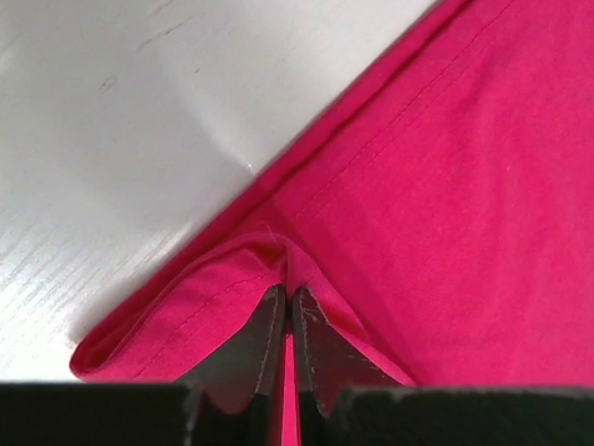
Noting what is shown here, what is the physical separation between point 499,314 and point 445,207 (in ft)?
0.263

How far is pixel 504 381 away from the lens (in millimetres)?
280

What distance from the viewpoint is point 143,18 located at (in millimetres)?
141

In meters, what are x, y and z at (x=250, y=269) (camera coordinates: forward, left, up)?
(0.177, 0.017, -0.017)

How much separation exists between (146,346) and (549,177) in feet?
0.639

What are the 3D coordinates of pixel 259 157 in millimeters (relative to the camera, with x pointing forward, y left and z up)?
(171, 13, 22)

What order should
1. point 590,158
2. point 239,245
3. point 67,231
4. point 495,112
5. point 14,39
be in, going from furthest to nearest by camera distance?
point 590,158 → point 495,112 → point 239,245 → point 67,231 → point 14,39

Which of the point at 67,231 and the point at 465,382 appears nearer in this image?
the point at 67,231

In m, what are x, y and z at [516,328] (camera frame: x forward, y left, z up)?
(0.267, -0.120, -0.058)

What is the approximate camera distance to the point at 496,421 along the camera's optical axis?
0.032 metres

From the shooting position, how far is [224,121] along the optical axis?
161 mm

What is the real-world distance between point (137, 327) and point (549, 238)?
0.666 feet

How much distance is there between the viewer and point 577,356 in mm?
304

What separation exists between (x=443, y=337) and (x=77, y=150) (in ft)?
0.615

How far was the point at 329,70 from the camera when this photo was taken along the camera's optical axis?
0.170 m

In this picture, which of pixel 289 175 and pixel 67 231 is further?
pixel 289 175

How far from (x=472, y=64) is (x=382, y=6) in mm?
47

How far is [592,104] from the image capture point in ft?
0.748

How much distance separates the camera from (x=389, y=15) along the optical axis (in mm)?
172

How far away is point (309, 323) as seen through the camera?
0.358 ft

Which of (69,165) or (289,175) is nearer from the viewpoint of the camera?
(69,165)

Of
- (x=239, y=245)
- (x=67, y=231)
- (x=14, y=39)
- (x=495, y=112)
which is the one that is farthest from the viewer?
(x=495, y=112)

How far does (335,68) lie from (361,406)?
0.153 metres
